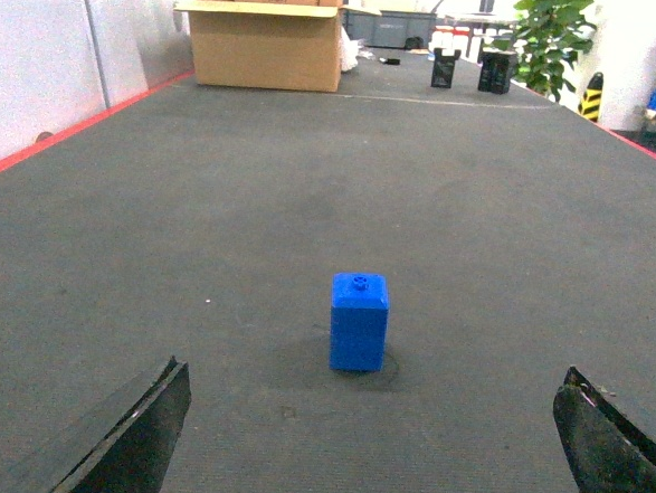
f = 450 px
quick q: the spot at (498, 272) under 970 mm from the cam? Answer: Yep
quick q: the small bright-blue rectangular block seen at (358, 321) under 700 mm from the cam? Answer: Yep
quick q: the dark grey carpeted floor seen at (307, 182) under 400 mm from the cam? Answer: Nope
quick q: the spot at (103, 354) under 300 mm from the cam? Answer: Nope
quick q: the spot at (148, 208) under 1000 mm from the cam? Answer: Yep
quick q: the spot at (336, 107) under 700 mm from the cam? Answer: Nope
